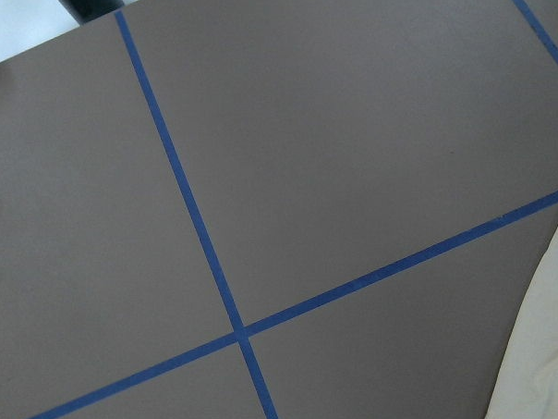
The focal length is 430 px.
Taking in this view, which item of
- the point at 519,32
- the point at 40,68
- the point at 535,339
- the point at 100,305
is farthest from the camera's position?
the point at 40,68

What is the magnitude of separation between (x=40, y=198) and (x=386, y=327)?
36.3 cm

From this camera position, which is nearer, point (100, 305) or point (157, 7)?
point (100, 305)

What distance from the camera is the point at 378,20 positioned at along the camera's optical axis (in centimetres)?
45.2

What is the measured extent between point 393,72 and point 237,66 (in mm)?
160

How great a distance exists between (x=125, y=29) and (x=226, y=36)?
114 millimetres

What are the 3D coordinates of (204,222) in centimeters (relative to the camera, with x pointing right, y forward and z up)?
(-7.2, 41.8, -1.3)

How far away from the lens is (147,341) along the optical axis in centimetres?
39.7

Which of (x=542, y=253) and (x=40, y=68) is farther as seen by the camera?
(x=40, y=68)

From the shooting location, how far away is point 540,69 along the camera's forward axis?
0.427 metres

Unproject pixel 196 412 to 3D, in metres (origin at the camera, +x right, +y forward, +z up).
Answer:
(-0.074, 0.380, -0.180)

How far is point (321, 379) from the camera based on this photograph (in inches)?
14.90

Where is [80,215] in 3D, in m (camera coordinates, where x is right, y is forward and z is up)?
(-0.198, 0.429, -0.007)

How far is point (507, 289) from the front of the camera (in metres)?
0.384

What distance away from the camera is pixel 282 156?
1.401 ft

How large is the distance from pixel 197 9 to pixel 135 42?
76 millimetres

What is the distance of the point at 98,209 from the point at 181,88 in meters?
0.151

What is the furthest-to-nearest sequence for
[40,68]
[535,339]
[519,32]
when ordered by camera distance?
[40,68] → [519,32] → [535,339]

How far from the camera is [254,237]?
411 mm

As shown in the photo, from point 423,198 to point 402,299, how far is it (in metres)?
0.097

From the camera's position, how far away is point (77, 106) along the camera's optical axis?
45.6 centimetres

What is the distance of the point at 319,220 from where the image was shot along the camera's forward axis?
41.0 centimetres

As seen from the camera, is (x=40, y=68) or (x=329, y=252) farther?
(x=40, y=68)
